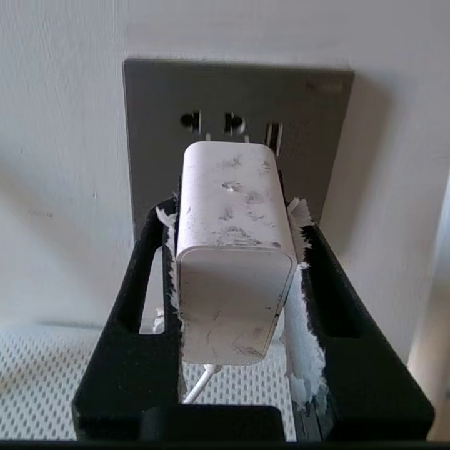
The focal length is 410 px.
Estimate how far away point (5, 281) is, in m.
0.243
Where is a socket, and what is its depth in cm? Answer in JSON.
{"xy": [238, 106], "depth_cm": 17.2}
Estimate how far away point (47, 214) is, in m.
0.216
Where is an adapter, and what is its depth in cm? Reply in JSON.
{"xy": [232, 250], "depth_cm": 9.6}
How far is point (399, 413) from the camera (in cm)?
6.8
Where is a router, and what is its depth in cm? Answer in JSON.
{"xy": [41, 388], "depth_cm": 22.2}
